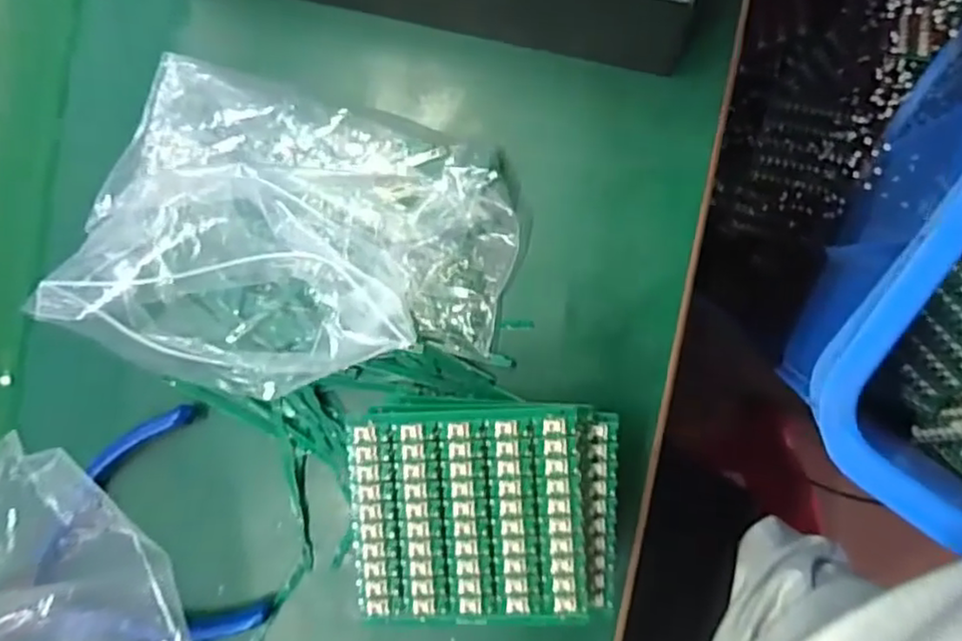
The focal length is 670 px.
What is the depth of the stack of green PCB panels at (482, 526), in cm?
27.3
